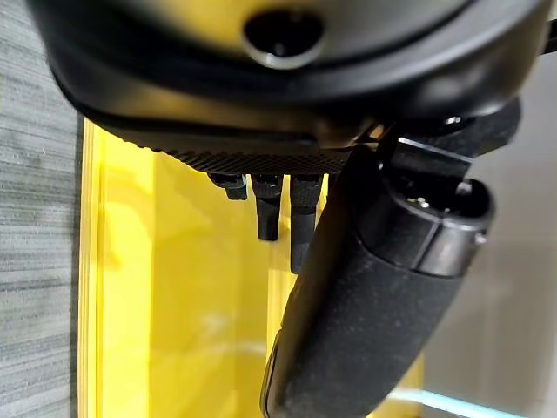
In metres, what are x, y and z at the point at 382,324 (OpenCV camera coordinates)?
(0.024, 0.027, 0.068)

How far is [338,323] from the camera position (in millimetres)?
71

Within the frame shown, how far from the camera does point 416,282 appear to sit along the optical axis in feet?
0.21

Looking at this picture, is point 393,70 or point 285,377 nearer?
point 393,70

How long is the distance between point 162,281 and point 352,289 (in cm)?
47.8

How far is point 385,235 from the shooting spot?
0.201ft

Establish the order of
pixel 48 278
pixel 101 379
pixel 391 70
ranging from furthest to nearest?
pixel 48 278, pixel 101 379, pixel 391 70

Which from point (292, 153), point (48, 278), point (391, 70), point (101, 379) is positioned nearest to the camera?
point (391, 70)

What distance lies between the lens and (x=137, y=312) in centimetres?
43.6

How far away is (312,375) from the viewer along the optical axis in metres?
0.08

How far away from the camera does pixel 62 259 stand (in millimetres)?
506

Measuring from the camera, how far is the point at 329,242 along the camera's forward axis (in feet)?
0.23

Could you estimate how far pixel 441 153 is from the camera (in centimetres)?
6.0

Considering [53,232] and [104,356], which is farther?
[53,232]

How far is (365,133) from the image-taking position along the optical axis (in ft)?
0.20

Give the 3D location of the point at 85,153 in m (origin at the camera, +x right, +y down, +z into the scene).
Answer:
(-0.321, -0.102, 0.415)

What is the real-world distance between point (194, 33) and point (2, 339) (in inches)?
26.14

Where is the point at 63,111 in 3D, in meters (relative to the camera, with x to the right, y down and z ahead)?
(-0.437, -0.208, 0.508)

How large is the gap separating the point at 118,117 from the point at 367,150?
0.06 m

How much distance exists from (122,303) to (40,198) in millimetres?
263

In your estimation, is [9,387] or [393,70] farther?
[9,387]

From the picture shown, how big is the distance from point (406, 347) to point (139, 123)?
86 millimetres

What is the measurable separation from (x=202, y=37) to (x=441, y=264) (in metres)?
0.07
